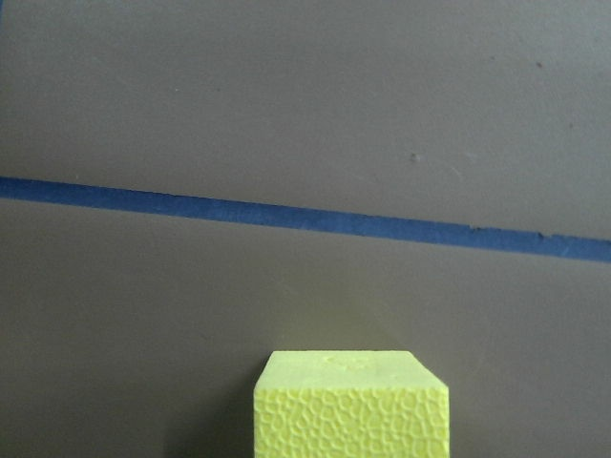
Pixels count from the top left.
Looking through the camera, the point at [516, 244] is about 197 mm away.
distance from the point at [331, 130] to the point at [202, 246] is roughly 78 mm
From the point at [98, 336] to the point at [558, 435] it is 206 mm.
